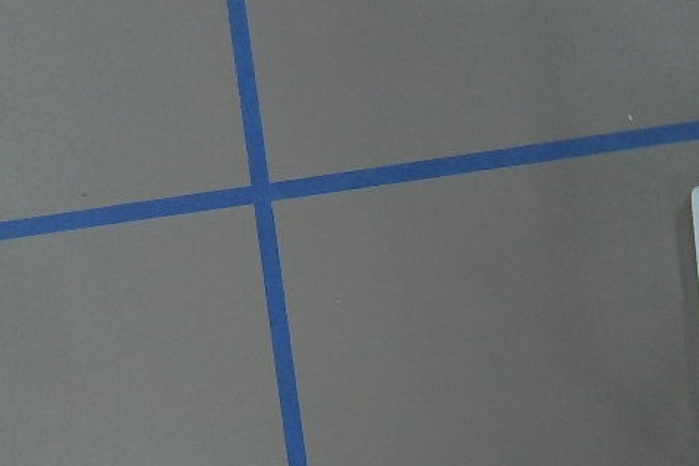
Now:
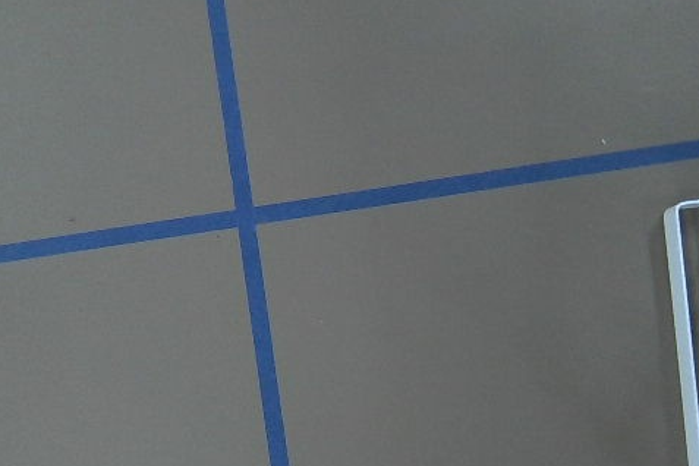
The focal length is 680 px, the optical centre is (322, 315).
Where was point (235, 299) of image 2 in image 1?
[250, 277]
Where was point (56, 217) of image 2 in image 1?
[67, 192]
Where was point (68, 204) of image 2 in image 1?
[79, 179]
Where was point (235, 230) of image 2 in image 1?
[250, 207]
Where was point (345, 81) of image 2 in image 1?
[364, 54]
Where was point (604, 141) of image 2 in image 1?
[631, 117]
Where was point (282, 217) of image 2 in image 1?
[299, 194]
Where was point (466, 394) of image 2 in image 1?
[487, 376]
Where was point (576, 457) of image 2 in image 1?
[599, 441]
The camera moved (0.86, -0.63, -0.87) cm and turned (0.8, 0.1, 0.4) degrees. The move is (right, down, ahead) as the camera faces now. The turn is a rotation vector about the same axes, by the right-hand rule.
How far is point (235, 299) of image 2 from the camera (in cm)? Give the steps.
Same point in image 1: (250, 277)
Lens distortion: small
With the camera's turn undone = (250, 277) rotated by (-0.8, -0.1, -0.4) degrees = (249, 287)
Disparity in x = 249 − 235 = 14 px
Pixels from centre = 249 − 322 = -73 px
Depth = (focal length × move right − pixels from centre × move ahead) / disparity = (680 × 0.86 − (-73) × (-0.87)) / 14 = (584.8 − 63.51) / 14 = 521.29 / 14 = 37.2 cm
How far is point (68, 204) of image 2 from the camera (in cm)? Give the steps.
Same point in image 1: (79, 179)
Lens distortion: small
With the camera's turn undone = (79, 179) rotated by (-0.8, -0.1, -0.4) degrees = (77, 190)
Disparity in y = 190 − 204 = -14 px
Pixels from centre = 190 − 315 = -125 px
Depth = (focal length × move down − pixels from centre × move ahead) / disparity = (680 × (-0.63) − (-125) × (-0.87)) / (-14) = (-428.4 − 108.75) / (-14) = -537.15 / (-14) = 38.4 cm
